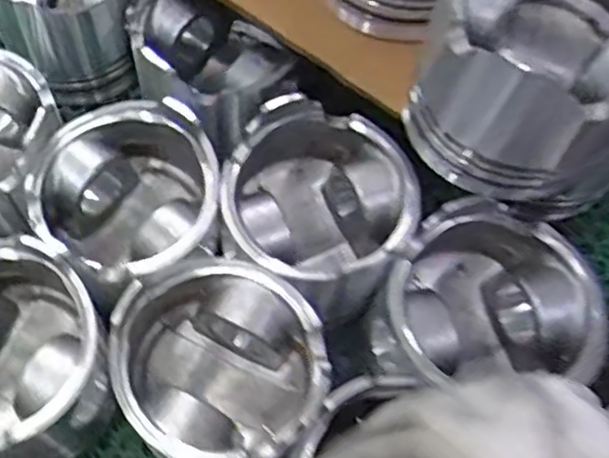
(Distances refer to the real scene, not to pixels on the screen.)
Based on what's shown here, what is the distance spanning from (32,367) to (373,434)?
0.491ft

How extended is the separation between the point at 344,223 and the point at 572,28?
134 mm

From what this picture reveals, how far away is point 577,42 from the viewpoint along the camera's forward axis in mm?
320

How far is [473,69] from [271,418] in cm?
17.8

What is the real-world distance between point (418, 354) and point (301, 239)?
99 mm

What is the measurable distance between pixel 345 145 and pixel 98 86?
179 millimetres

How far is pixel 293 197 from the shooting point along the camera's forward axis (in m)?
0.38

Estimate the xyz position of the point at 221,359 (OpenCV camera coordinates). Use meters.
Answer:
(-0.043, 0.066, 0.338)

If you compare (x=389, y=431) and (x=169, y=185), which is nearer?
(x=389, y=431)

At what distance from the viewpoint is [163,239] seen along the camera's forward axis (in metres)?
0.32

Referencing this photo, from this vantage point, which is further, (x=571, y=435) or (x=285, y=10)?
(x=285, y=10)

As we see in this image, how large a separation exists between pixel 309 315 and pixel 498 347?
0.361 feet

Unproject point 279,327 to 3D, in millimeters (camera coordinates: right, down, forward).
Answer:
(-12, 45, 308)

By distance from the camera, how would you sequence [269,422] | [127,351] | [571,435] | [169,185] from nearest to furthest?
[571,435] < [127,351] < [269,422] < [169,185]

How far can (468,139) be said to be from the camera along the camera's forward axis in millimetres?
294

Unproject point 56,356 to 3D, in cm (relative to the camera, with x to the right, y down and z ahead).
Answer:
(-11.2, 5.8, 29.2)

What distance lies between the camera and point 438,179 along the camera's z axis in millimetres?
329

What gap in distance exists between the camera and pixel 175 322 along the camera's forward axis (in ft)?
1.12

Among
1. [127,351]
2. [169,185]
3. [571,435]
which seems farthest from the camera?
[169,185]

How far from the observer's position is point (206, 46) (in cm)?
40.1

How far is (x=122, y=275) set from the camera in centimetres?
30.1

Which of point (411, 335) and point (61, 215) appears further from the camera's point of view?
point (61, 215)

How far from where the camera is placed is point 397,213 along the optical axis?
330 millimetres
